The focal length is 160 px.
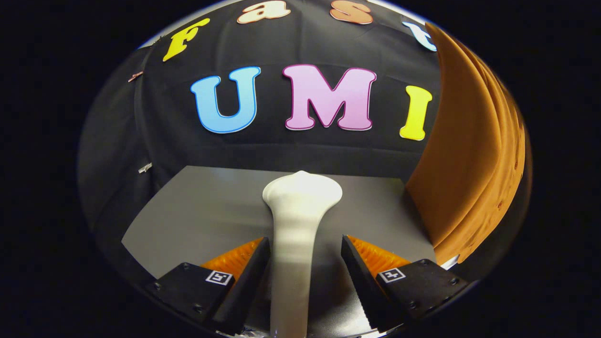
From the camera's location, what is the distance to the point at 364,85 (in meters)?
0.472

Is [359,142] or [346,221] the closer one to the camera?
[346,221]

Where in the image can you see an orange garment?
(469, 154)

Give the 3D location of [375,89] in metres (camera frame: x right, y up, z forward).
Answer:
(0.283, 0.357, 0.475)

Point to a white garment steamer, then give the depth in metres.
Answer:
(301, 198), 0.193 metres

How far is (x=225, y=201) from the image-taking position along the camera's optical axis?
9.44 inches

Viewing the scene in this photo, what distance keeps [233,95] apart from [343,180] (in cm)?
54.8

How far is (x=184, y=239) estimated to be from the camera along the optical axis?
161 mm

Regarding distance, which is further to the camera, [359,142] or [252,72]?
[359,142]

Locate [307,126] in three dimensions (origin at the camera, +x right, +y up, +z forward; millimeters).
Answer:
(25, 188, 585)

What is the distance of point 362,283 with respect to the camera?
0.069 m

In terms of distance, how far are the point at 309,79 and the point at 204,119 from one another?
47.3 cm

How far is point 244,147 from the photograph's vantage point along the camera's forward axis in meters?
0.641

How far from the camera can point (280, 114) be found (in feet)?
1.836

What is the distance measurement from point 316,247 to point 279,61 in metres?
0.631

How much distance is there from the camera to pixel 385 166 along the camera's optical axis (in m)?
0.672

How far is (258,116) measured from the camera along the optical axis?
56.3 cm

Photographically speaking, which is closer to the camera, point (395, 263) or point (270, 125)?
point (395, 263)

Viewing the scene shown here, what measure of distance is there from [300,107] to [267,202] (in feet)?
1.506

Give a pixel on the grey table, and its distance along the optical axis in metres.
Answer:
(201, 212), 0.215 metres
